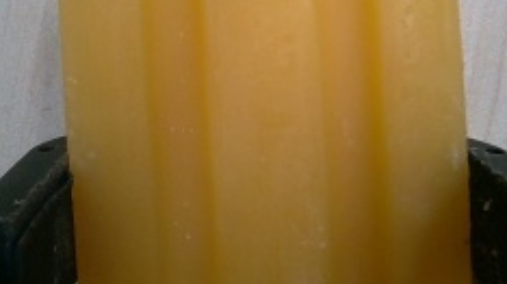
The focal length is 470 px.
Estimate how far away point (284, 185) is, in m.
0.074
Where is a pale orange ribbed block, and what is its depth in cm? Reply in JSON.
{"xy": [263, 66], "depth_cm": 7.3}
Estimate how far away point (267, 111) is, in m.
0.073
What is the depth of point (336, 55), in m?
0.074
